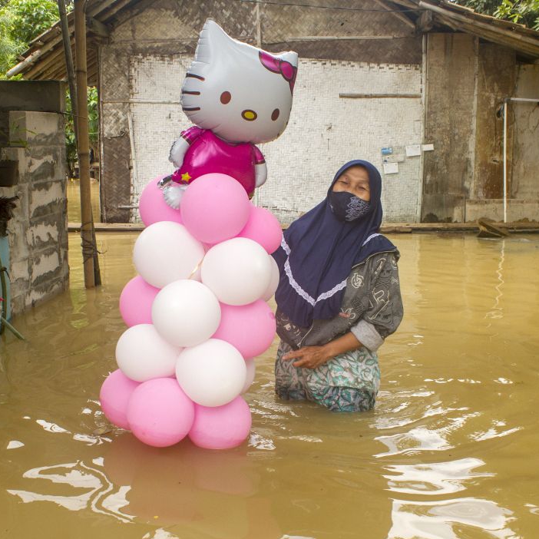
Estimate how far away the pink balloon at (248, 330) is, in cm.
393.4
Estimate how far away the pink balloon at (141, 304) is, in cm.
406.6
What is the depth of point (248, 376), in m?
4.191
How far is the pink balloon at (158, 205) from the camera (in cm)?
405.9
